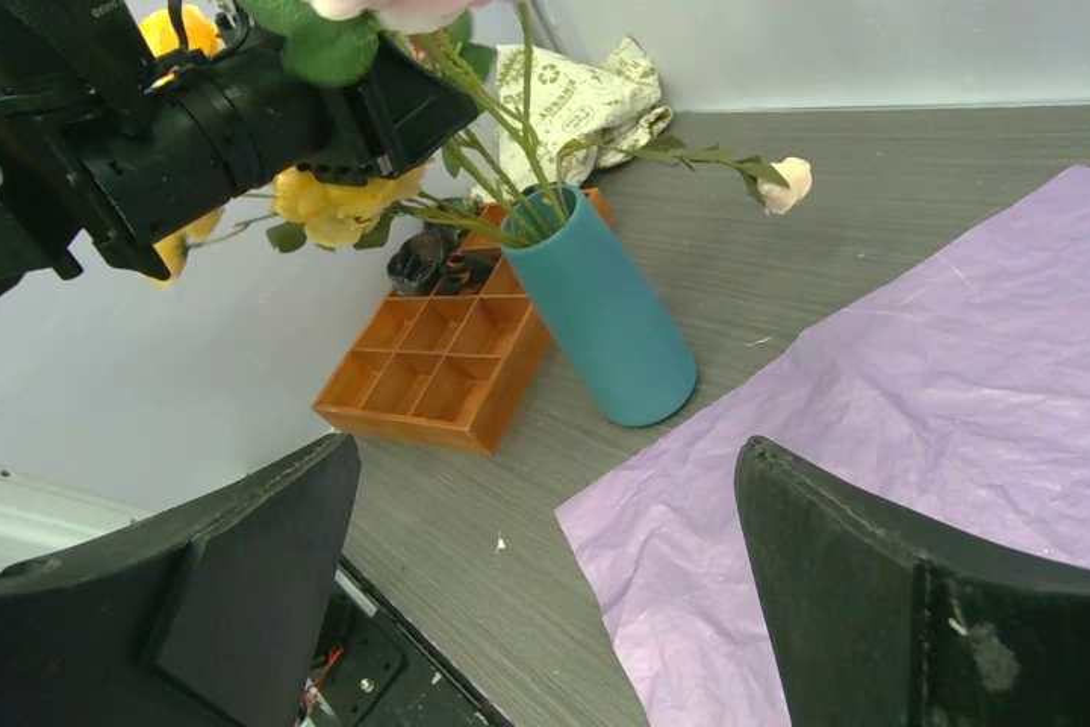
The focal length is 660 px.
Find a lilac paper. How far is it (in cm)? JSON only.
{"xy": [992, 393], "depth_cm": 45.5}
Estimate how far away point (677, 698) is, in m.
0.43
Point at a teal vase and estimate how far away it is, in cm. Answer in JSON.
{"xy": [600, 306], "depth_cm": 48.7}
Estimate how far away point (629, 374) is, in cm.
53.4
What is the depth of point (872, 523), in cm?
9.2
